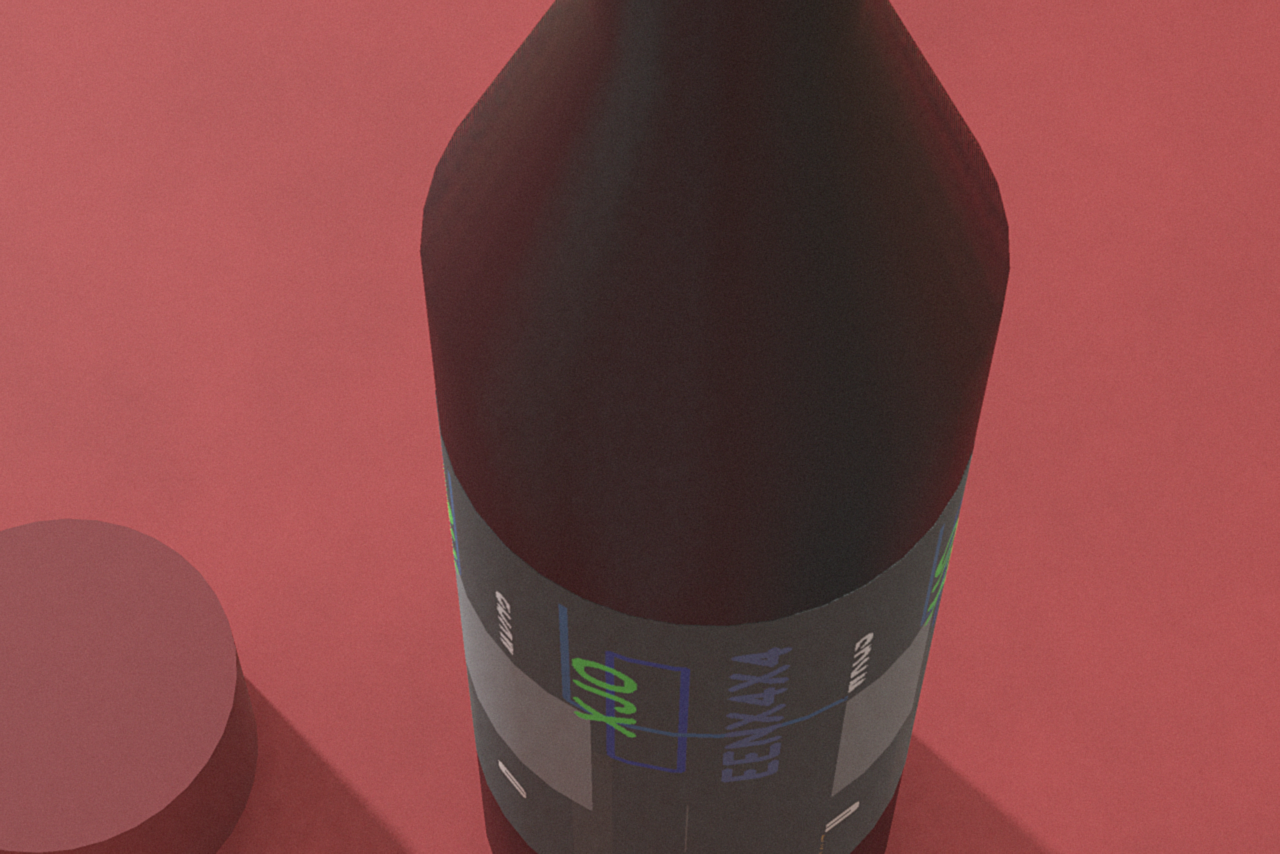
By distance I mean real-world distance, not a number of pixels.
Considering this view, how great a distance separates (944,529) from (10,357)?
0.25 m

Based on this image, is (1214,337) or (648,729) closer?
(648,729)

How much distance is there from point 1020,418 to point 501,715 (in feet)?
0.54

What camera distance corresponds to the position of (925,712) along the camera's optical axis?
1.766 feet

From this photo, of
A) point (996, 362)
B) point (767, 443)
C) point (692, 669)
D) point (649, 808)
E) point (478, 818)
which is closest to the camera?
point (767, 443)

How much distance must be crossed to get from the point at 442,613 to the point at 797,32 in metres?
0.26

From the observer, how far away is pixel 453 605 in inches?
21.61

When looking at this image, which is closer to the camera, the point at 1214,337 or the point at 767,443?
the point at 767,443

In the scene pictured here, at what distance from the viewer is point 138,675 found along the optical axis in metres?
0.50

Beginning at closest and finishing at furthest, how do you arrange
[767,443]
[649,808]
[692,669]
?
1. [767,443]
2. [692,669]
3. [649,808]

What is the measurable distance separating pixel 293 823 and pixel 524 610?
0.473 feet

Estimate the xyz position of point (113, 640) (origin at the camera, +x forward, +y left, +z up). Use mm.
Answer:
(507, 93, -38)

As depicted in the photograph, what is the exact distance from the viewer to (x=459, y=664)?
0.54 m

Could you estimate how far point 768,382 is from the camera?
340mm

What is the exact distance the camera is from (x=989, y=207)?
1.185 ft

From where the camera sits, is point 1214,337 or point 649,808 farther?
point 1214,337

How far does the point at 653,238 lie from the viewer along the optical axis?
1.077ft

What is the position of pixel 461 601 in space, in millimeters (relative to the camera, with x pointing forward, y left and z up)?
(437, 27, -27)

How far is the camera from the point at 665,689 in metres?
0.40

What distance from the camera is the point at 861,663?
40.8 centimetres

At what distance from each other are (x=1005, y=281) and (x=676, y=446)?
51 mm

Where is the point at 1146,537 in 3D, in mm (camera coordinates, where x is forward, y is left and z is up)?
(557, -99, -22)

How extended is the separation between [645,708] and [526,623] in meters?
0.02
